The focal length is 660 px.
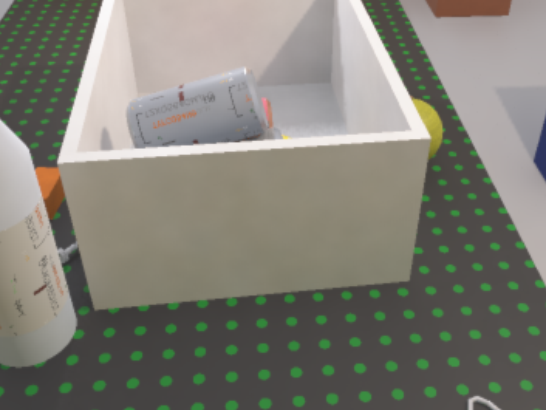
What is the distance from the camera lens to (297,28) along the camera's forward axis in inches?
34.68

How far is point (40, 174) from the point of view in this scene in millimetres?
742

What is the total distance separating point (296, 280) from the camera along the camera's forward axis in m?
0.63

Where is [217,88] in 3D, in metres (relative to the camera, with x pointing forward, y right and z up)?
(0.602, -0.051, 0.107)

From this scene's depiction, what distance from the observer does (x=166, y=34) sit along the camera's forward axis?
0.87 meters

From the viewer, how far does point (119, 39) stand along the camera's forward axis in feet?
2.59

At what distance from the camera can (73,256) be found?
685 millimetres

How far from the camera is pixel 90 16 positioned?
112.9 cm

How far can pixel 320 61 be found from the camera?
0.92 metres

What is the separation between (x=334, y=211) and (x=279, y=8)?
0.39 meters

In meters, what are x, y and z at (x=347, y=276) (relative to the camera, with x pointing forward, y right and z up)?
(0.636, 0.071, -0.068)

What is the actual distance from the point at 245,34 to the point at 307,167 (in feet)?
1.29

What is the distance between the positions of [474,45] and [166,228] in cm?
206.1

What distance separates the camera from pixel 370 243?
61.1 centimetres

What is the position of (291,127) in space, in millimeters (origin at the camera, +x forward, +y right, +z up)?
(852, 24, 101)

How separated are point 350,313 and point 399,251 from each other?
0.242ft
